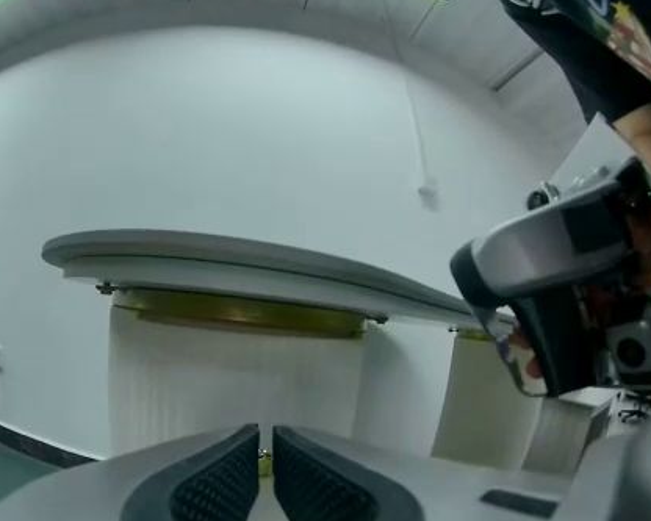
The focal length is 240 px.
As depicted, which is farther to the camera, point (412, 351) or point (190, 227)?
point (412, 351)

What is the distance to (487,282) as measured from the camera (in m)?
0.08

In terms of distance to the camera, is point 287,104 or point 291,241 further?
point 287,104

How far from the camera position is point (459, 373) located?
0.61 metres

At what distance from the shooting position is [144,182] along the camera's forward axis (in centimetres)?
70.9

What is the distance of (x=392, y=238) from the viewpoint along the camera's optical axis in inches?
38.44

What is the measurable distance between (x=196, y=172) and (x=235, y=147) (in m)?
0.18

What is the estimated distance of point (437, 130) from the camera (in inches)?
49.07

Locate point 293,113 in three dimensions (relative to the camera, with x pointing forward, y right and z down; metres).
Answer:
(0.965, -0.112, -0.635)

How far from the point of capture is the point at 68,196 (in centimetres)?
59.4

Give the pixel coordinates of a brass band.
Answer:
(238, 318)

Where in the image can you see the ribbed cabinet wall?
(232, 388)

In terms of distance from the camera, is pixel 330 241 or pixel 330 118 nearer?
pixel 330 241

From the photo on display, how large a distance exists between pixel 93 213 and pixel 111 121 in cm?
44.3

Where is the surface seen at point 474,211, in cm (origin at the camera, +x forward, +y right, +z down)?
(120.2, 77.9, -27.1)

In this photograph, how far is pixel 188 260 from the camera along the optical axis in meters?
0.12

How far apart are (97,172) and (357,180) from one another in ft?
3.39

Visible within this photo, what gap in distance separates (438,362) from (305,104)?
4.070 ft

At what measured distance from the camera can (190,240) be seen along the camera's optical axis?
0.339 feet
